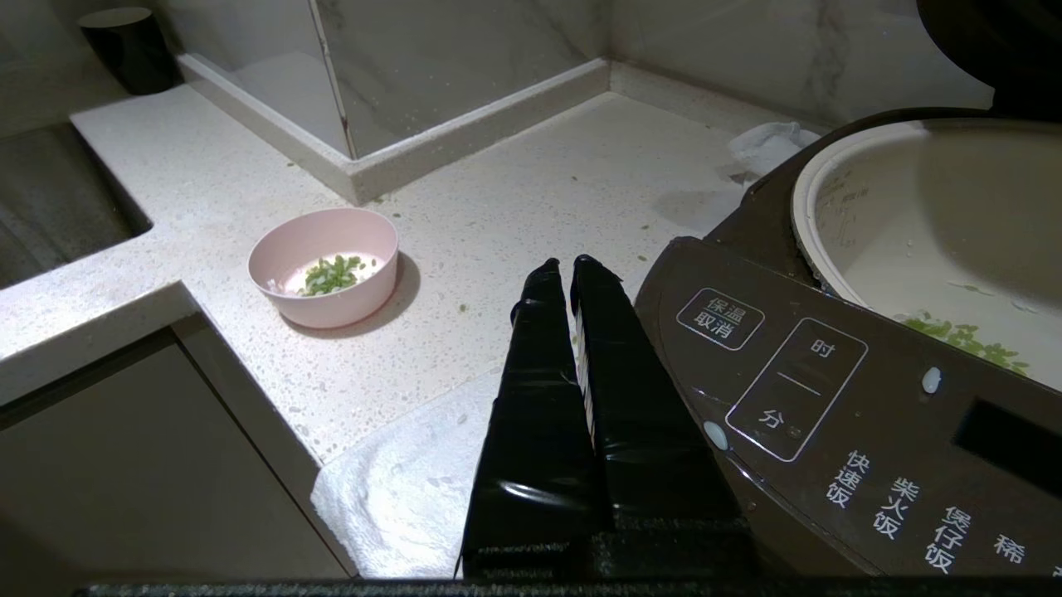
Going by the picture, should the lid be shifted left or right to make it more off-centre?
right
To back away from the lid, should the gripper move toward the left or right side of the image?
left
